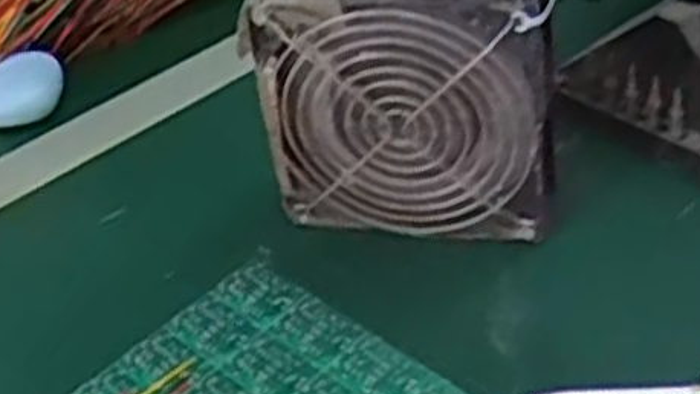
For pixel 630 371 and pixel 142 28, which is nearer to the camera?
pixel 630 371

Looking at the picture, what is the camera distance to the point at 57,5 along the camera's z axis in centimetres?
67.1

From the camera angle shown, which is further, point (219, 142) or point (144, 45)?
point (144, 45)

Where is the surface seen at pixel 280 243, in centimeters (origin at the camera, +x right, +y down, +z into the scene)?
(-3.3, 2.2, 55.1)

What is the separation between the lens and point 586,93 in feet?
1.82

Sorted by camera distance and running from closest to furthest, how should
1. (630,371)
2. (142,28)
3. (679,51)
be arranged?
1. (679,51)
2. (630,371)
3. (142,28)

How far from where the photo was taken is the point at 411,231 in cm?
51.8

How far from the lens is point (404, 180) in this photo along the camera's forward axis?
50.1cm

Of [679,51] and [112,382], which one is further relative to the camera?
[679,51]

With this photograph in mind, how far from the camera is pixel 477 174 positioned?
496 mm

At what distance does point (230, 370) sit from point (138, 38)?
0.31 meters

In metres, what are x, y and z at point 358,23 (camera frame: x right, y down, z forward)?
(0.003, -0.068, 0.455)

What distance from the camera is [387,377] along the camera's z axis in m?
0.44

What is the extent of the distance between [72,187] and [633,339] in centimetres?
27.8

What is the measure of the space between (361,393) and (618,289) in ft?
0.48

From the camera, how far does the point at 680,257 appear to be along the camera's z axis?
1.642ft

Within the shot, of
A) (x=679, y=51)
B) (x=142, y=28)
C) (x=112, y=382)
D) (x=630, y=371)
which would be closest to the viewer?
(x=112, y=382)

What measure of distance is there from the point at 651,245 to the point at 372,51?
0.15 m

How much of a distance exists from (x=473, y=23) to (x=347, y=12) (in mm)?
50

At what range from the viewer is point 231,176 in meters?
0.54

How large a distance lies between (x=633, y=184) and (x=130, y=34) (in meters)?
0.33

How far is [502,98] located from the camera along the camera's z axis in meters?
0.47

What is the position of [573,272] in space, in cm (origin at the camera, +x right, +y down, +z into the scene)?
(10.0, 3.4, 51.3)
